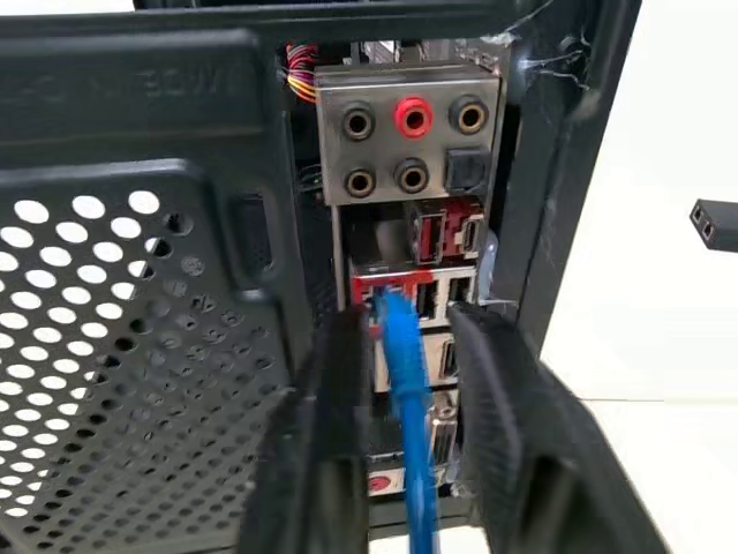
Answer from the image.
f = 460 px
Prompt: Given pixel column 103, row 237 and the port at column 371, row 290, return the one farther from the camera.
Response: The port at column 371, row 290.

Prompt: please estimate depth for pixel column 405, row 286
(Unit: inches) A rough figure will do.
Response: Approximately 5 in.

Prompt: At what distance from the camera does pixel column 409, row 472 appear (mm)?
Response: Approximately 77 mm.

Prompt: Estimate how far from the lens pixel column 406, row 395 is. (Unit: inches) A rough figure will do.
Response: Approximately 4 in.

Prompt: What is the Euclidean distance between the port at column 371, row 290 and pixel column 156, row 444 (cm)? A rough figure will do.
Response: Approximately 8 cm.

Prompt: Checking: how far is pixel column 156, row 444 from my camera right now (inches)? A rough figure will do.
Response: Approximately 5 in.

